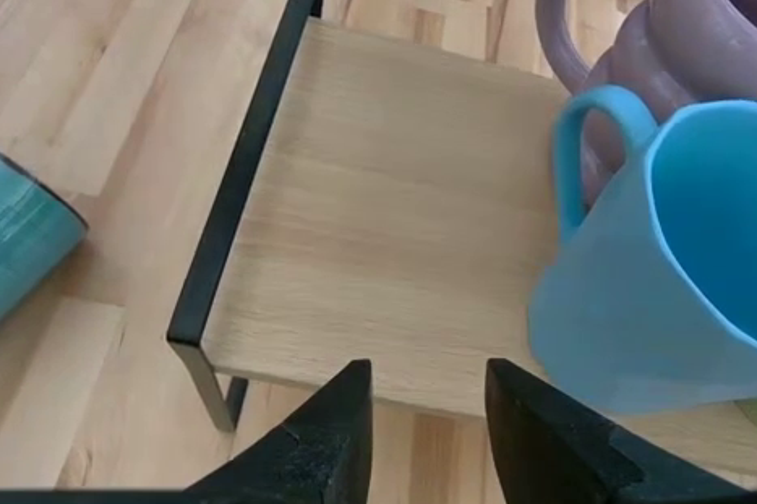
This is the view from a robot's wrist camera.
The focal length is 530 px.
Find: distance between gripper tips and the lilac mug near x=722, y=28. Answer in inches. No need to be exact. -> 6 inches.
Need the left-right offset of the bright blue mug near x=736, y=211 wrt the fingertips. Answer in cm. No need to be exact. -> 12 centimetres to the right.
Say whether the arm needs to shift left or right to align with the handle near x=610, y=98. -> Right.
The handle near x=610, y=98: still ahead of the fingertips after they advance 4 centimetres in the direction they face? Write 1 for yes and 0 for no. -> 1
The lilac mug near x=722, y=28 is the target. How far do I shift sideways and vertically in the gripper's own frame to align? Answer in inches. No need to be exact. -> 4 inches to the right; 3 inches up.
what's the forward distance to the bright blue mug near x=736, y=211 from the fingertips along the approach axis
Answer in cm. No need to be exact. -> 9 centimetres.
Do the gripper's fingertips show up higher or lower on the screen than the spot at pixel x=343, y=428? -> Higher.
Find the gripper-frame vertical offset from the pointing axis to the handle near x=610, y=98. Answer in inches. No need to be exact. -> 2 inches up.
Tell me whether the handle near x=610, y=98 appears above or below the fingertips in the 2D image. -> Above.
